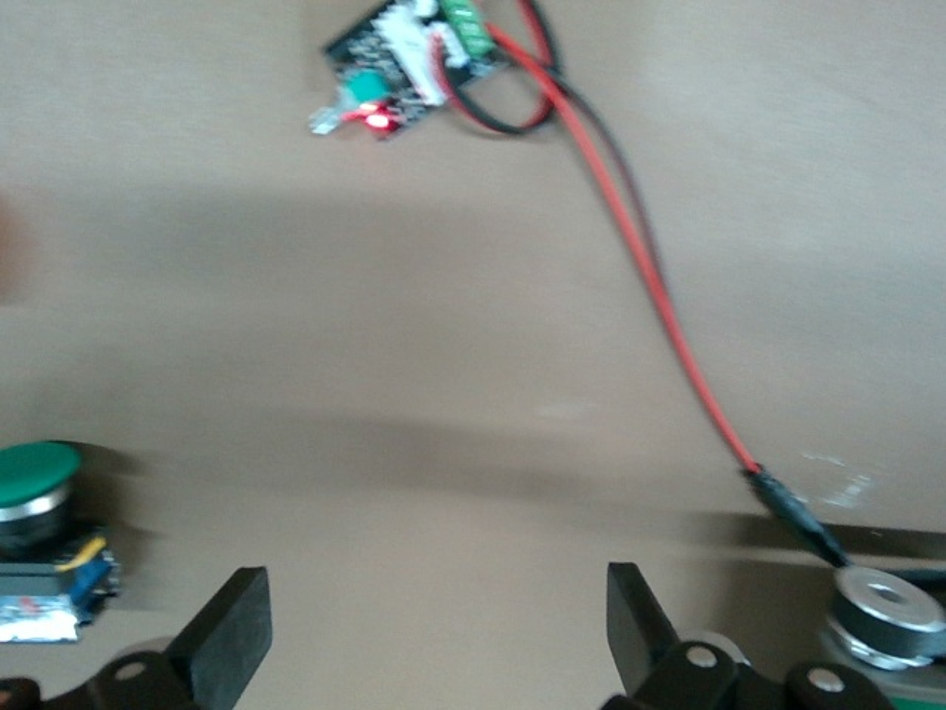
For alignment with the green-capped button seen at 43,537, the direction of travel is left.
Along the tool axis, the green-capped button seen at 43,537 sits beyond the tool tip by 6.0 cm.
